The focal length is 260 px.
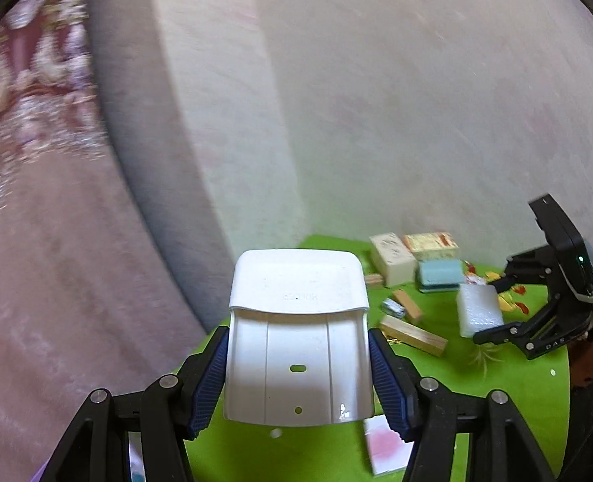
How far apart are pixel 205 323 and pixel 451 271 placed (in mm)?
621

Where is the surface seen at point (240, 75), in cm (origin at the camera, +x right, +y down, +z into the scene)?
(-10.0, -30.4, 39.2)

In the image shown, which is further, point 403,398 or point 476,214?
point 476,214

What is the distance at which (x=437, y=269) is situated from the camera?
0.397 meters

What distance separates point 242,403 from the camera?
0.085 m

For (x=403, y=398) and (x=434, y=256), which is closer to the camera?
(x=403, y=398)

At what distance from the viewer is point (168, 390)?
6.3 cm

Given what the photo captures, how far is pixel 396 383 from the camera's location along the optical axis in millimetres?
71

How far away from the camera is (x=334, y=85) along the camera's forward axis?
412 mm

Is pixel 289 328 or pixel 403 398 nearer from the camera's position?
pixel 403 398

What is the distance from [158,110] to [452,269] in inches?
22.32

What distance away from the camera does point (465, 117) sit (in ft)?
1.048

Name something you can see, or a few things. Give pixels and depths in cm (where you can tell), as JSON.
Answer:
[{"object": "foam block", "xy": [479, 310]}, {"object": "white plastic stand", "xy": [298, 331], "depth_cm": 10.1}, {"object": "green table", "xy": [302, 469], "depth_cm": 20.5}]

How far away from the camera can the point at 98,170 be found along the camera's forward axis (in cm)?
36.0

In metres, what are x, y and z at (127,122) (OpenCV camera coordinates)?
(-0.344, -0.251, 0.403)

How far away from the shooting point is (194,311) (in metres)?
0.657

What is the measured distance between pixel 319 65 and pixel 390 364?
49.4 cm

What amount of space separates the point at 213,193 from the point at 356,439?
40.5cm
